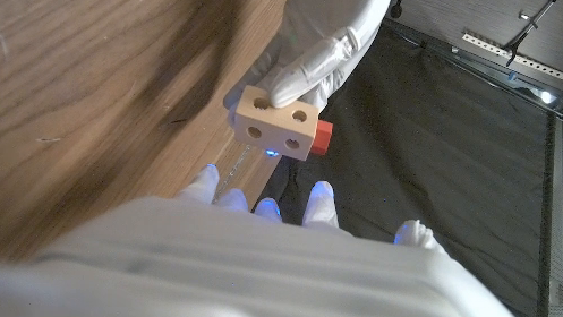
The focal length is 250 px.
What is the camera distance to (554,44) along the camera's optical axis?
5.217 feet

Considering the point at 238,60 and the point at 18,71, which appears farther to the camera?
the point at 238,60

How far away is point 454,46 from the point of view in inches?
76.09

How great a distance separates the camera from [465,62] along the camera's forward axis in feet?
3.27

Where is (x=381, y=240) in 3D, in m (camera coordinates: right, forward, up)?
(0.275, 0.668, -0.210)

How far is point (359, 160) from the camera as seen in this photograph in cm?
77.6

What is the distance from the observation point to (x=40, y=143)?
0.16m

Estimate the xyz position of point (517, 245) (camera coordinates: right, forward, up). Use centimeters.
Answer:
(68.0, 68.1, -23.1)

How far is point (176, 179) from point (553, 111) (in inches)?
51.70

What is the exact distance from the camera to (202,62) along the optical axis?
266mm

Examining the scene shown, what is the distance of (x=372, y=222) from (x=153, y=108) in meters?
0.62

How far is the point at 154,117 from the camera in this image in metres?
0.23

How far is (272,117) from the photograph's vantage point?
19.9cm

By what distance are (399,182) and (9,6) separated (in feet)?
2.63

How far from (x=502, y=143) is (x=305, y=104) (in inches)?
38.22

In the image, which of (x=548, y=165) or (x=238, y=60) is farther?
(x=548, y=165)
